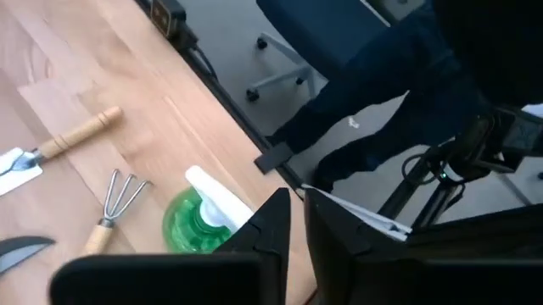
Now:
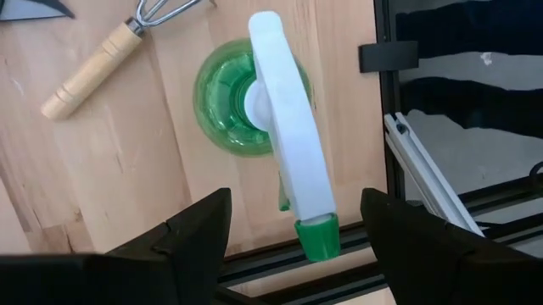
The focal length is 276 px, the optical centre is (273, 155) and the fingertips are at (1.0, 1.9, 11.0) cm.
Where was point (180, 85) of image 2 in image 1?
[149, 244]
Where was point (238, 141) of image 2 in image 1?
[211, 248]
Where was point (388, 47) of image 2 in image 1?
[271, 152]
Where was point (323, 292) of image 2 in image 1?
out of view
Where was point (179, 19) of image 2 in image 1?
[132, 204]
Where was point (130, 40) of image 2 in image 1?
[105, 232]
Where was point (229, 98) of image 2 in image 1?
[192, 228]
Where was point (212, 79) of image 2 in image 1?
[173, 226]
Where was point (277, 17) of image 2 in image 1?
[198, 167]
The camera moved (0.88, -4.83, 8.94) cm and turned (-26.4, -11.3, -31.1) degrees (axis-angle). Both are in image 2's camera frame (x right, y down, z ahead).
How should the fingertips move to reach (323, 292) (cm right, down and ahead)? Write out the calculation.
Same point in image 1: out of view, so can't triangulate
Depth ≈ 27.8 cm
Right of the camera ≈ 5.1 cm
Down from the camera ≈ 14.0 cm
Offset = (right, down, depth) − fingertips = (5.1, 14.0, 27.8) − (1.0, 1.9, 11.0) = (4.1, 12.1, 16.8) cm
Between the fingers? no
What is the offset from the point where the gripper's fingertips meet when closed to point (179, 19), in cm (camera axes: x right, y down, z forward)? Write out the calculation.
Same point in image 1: (132, 204)
Lens distortion: small
With the camera's turn undone = (132, 204) rotated by (26.4, 11.3, 31.1) degrees = (215, 14)
Shift in x = 215 − 179 = 36 px
Pixels from centre = 215 − 273 = -58 px
Depth = (focal length × move right − pixels from centre × move ahead) / shift = (276 × 0.88 − (-58) × 8.94) / 36 = (242.88 − (-518.52)) / 36 = 761.4 / 36 = 21.1 cm
Right of the camera ≈ -7.3 cm
Down from the camera ≈ -10.6 cm
Offset = (right, down, depth) − fingertips = (-7.3, -10.6, 21.1) − (1.0, 1.9, 11.0) = (-8.3, -12.5, 10.1) cm
Between the fingers? no
